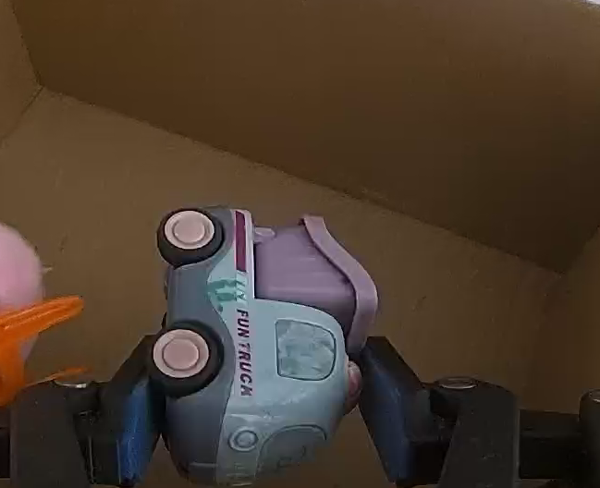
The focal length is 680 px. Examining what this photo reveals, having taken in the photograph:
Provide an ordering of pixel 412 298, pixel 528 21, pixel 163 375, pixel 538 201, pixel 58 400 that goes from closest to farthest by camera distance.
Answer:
pixel 58 400
pixel 163 375
pixel 528 21
pixel 538 201
pixel 412 298

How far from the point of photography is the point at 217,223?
0.447ft

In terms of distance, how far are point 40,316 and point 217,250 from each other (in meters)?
0.04

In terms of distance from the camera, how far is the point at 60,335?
0.767ft

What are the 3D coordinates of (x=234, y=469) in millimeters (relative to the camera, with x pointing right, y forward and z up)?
(-11, 121, -41)

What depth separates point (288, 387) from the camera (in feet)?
0.40

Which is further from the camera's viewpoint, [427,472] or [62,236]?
[62,236]

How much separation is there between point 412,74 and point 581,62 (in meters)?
0.05

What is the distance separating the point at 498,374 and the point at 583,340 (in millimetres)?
50

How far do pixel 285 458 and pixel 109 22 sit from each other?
0.18 metres

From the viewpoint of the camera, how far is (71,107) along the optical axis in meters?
0.28

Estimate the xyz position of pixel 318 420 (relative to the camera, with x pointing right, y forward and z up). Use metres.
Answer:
(0.004, 0.123, -0.032)

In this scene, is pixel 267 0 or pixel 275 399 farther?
pixel 267 0

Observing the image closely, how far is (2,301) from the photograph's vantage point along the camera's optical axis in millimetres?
129

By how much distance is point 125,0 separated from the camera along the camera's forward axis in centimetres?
22.3

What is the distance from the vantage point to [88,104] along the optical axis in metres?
0.28

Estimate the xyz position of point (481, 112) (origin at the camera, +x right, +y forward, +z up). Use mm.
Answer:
(55, 201, 39)

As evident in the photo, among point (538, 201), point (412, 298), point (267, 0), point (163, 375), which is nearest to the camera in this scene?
point (163, 375)

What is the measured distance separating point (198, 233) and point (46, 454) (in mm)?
65

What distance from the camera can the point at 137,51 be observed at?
0.24 metres

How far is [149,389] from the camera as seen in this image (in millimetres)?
116

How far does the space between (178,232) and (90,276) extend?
125mm

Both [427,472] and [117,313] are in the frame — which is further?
[117,313]
